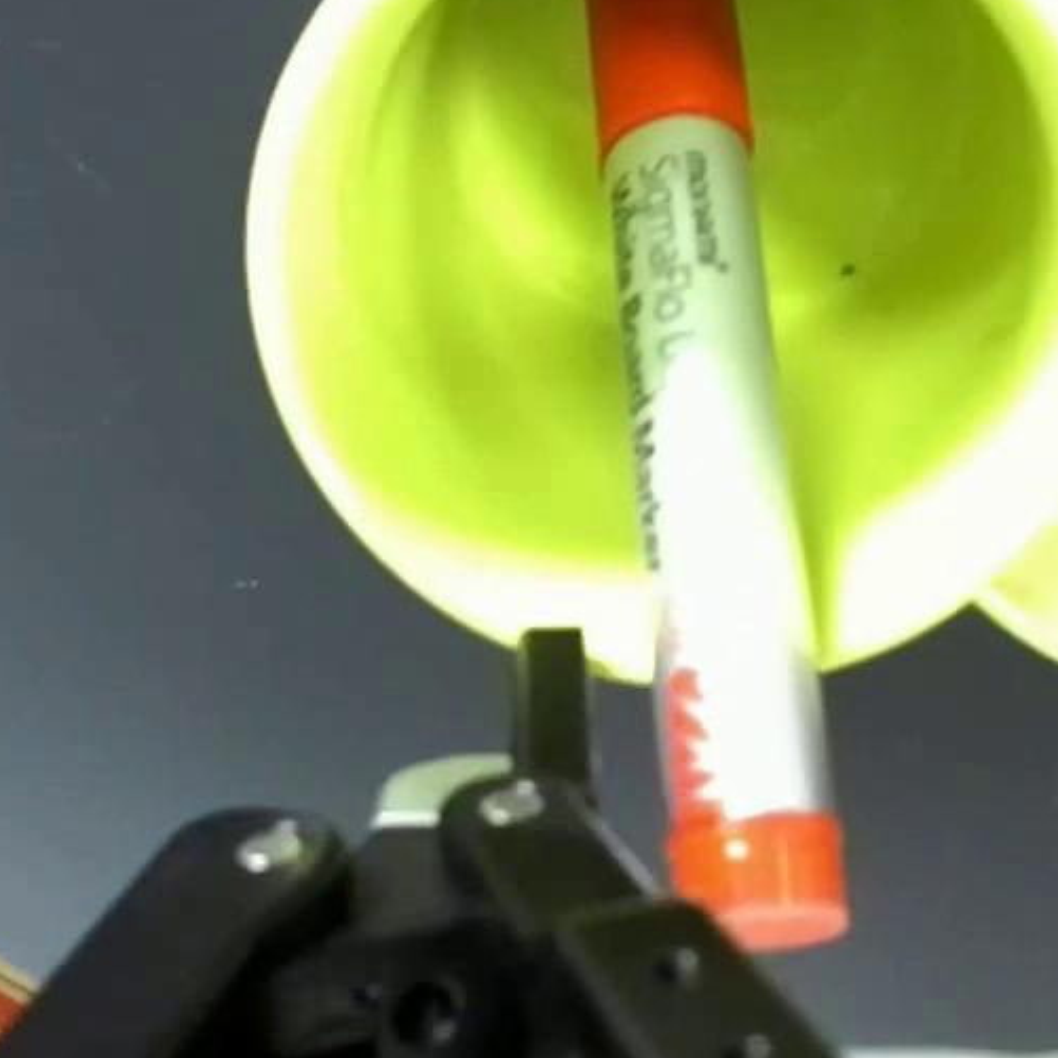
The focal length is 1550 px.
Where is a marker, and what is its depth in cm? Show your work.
Location: (710, 398)
Edge pixels: (631, 425), (778, 410)
Apparent size = √((778 - 631)² + (425 - 410)²) = 148 px
Real size ≈ 1.5 cm
Distance from the camera = focal length · real size / apparent size = 1550 · 1.5 / 148 = 15.7 cm
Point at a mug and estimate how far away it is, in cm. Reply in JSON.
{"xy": [932, 184], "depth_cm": 21.9}
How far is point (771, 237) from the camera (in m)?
0.231
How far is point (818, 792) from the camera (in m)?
0.145
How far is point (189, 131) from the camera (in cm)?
24.1
